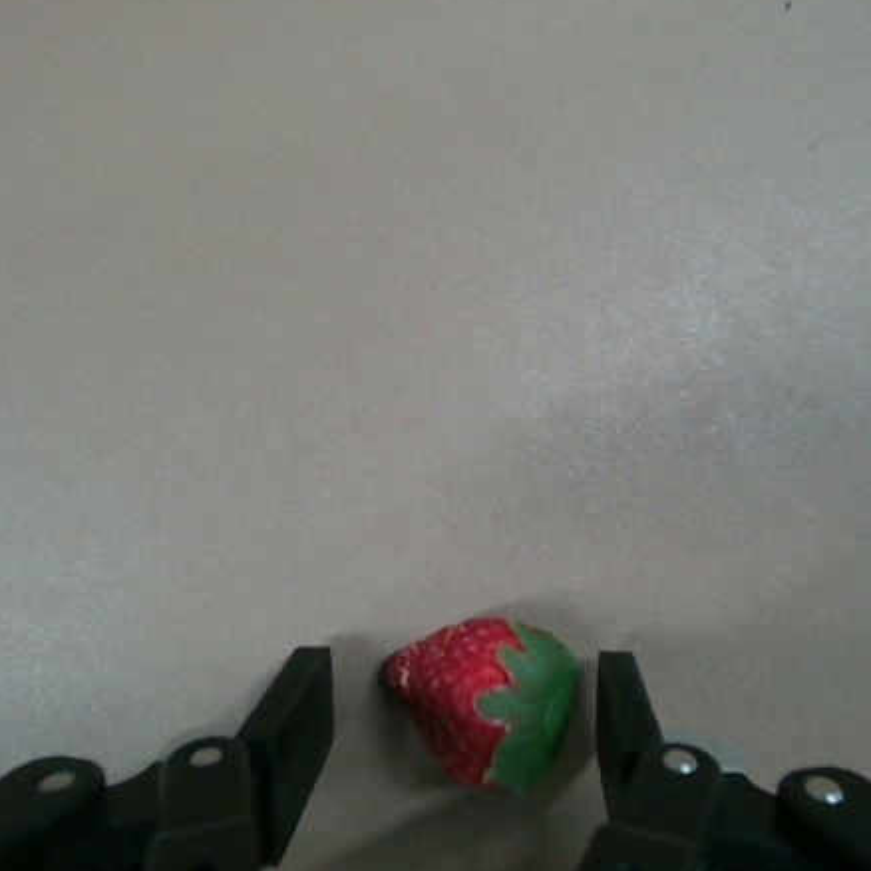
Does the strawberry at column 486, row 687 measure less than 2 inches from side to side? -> Yep
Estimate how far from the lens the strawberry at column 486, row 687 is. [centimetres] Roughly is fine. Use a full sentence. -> Relative to the camera, the strawberry at column 486, row 687 sits at a depth of 14 centimetres.
